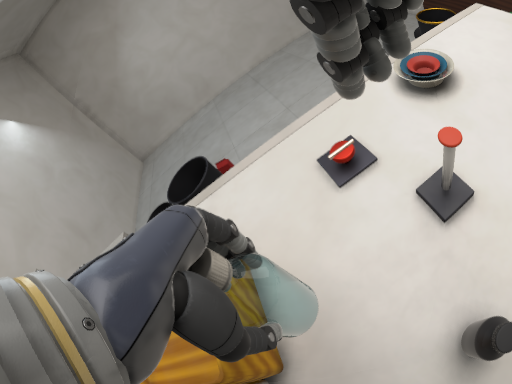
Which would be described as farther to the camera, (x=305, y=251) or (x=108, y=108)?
(x=108, y=108)

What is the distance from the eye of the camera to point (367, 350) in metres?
0.26

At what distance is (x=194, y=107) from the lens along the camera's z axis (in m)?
3.29

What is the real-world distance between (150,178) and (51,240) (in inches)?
66.25

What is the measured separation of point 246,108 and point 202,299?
2603 mm

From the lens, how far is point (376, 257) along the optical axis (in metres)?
0.33

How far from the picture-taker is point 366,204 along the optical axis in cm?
39.2

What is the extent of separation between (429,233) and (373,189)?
0.432 ft

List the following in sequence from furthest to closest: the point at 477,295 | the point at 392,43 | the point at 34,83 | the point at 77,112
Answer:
the point at 77,112 → the point at 34,83 → the point at 477,295 → the point at 392,43

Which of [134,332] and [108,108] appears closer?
[134,332]

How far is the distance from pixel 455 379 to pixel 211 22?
3.53 metres

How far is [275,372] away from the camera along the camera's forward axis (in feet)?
0.94

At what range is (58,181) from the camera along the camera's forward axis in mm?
1790

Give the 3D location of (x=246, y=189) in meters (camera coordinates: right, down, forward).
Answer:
(-0.023, -0.006, 0.592)

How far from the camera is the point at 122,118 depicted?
302.3 cm

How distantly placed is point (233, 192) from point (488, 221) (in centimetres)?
55.3

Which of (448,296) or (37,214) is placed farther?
(37,214)

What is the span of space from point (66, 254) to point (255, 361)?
1.99m

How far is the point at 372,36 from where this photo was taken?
7.7cm

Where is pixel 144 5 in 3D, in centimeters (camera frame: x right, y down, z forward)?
(-138.8, -232.1, 215.3)

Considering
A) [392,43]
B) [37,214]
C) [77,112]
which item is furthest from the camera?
[77,112]

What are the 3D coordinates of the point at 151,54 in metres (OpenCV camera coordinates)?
(-1.368, -1.799, 2.608)

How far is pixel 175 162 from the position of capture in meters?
2.78
